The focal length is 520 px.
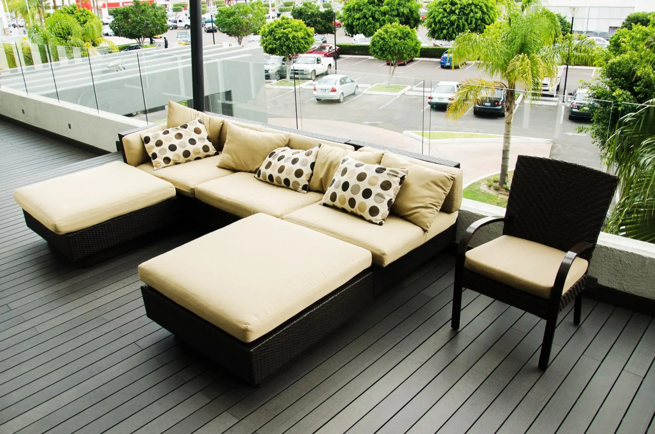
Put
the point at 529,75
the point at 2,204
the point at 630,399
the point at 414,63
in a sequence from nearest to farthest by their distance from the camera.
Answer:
1. the point at 630,399
2. the point at 2,204
3. the point at 529,75
4. the point at 414,63

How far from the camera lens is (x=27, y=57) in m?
8.03

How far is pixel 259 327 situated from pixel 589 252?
1827 millimetres

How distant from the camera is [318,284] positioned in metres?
2.71

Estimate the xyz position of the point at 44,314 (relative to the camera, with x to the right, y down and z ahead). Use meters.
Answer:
(-1.79, 0.62, 3.29)

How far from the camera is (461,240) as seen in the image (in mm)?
2865

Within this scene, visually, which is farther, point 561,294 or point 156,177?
point 156,177

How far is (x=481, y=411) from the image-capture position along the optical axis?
8.03ft

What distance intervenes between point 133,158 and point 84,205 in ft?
3.14

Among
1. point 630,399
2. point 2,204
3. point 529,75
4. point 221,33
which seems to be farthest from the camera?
point 221,33

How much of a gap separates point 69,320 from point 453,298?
2.36 metres

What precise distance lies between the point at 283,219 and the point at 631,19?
3190 cm

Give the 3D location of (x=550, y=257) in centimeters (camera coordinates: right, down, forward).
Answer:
(124, 23, 288)

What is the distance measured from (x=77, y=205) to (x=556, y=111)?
3.60m

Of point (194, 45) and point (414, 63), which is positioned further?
point (414, 63)

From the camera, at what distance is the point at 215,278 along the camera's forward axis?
9.00 ft

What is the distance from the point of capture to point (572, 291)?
271 cm

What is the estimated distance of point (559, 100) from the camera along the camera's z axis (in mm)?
3871

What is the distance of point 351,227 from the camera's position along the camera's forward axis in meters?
3.32

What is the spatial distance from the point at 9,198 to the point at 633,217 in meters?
5.42

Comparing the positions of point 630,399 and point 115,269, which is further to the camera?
point 115,269

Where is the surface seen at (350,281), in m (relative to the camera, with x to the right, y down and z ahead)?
(0.13, 0.37, 2.94)

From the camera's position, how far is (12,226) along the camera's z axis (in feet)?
15.0
